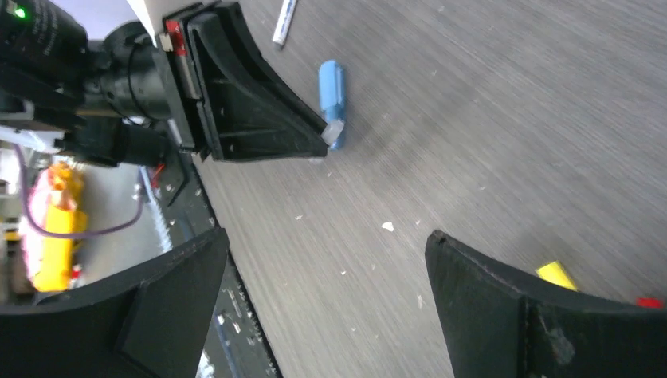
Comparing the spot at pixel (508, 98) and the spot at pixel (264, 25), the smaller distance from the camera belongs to the spot at pixel (508, 98).
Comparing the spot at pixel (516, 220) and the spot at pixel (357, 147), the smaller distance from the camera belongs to the spot at pixel (516, 220).
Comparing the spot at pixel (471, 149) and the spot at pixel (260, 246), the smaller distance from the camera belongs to the spot at pixel (471, 149).
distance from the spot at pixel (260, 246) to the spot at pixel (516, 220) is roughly 0.265 metres
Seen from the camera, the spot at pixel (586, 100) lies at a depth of 0.215 metres.
